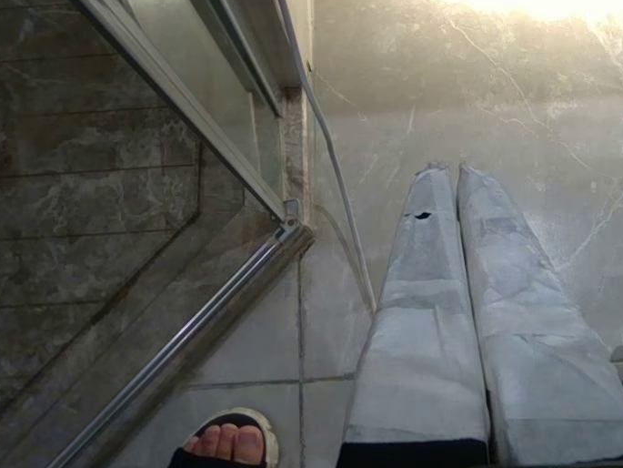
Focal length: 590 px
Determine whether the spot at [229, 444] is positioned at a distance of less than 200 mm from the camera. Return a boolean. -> False
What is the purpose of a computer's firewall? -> A firewall monitors network traffic and blocks connections that are not permitted.
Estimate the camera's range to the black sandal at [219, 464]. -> Around 500 mm
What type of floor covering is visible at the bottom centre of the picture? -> Light-coloured tiles.
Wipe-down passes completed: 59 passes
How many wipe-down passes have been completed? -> A total of 59 passes have been completed.
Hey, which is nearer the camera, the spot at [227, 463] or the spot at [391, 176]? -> The spot at [227, 463]
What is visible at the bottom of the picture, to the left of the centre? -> It is a person's foot wearing an open-toed sandal.
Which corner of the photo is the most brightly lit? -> The top right corner.
